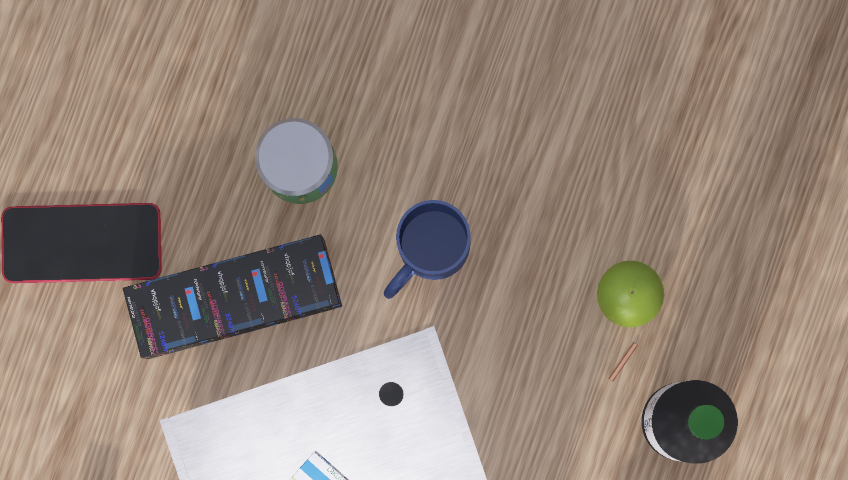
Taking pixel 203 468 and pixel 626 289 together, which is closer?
pixel 203 468

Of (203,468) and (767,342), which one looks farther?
(767,342)

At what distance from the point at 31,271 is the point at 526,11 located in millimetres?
548

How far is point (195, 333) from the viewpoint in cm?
269.9

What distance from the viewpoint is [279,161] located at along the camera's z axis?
266.7cm

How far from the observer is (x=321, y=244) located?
270.2 centimetres

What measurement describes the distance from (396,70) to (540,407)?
0.360 m

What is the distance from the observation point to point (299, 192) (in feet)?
8.748

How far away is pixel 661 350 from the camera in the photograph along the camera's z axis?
2.761m

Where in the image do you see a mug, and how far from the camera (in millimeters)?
[430,243], 2766 millimeters

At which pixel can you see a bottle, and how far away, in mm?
[690, 421], 2456 mm

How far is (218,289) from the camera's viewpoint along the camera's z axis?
270.1 centimetres

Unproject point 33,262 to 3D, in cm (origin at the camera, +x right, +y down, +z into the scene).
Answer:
(-38.2, 2.2, 276.6)

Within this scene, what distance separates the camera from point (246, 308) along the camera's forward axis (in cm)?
270.0

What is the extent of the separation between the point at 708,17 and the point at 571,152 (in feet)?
0.622

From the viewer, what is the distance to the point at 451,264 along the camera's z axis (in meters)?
2.765

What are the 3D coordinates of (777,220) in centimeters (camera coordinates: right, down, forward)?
(34.6, -1.9, 276.7)

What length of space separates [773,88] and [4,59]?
757 mm

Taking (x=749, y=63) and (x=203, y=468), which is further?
(x=749, y=63)
